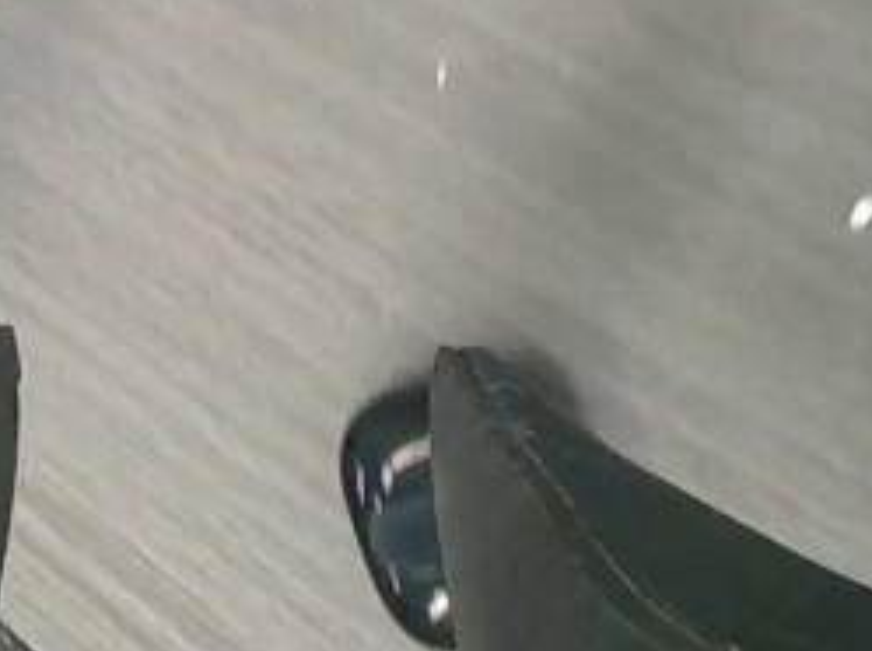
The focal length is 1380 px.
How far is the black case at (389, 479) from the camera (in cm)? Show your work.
Physical size ≈ 4.5 cm
Edge pixels: (381, 394), (404, 630)
Size in the image = sqrt((404 - 381)^2 + (630 - 394)^2) = 237 px
Distance from the camera = focal length * physical size / size in the image = 1380 * 4.5 / 237 = 26.2 cm
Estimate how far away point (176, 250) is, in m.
0.300
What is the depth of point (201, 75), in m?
0.292
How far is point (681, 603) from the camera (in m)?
0.076
